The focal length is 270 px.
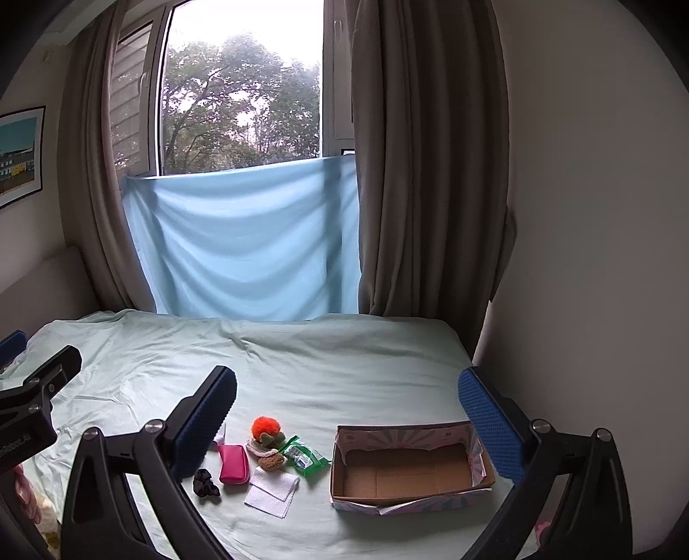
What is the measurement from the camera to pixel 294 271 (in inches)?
46.26

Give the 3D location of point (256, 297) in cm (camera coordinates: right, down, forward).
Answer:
(-42.9, 0.8, 123.3)

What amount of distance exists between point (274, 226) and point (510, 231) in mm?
932

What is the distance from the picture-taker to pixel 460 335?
42.05 inches

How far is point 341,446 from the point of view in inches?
19.72

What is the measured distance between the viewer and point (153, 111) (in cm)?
80.7

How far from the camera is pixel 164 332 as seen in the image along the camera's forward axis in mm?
933

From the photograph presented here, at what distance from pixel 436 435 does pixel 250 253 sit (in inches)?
40.17

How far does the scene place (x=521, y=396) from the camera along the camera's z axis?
0.680m

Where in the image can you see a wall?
[603, 259]

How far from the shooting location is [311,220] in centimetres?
107.1

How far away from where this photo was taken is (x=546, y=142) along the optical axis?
1.629 feet

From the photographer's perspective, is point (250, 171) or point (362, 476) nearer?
point (362, 476)

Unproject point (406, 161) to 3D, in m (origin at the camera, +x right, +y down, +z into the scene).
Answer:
(0.192, -0.418, 0.737)

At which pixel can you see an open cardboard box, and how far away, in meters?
[408, 469], 0.486 meters

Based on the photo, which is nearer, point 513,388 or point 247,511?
point 247,511

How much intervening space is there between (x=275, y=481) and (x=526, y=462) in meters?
0.587

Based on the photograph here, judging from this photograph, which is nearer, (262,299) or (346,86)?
(346,86)

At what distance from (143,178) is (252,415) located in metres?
1.215
